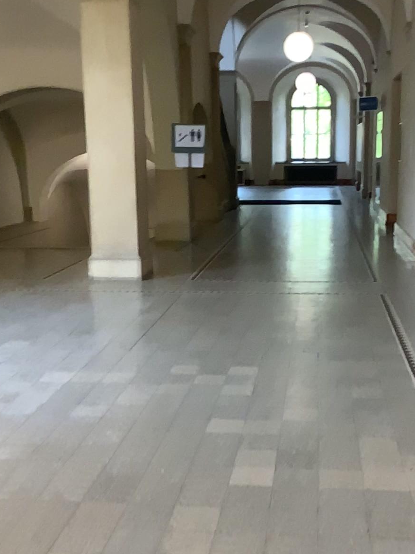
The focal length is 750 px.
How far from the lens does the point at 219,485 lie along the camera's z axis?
343 cm

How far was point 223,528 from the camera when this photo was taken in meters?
3.04

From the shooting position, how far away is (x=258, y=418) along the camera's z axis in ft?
13.9

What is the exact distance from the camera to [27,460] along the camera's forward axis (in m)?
3.75

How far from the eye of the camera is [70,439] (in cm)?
400

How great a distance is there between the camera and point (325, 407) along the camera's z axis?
14.3 ft

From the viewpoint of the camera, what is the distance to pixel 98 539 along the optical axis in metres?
2.99
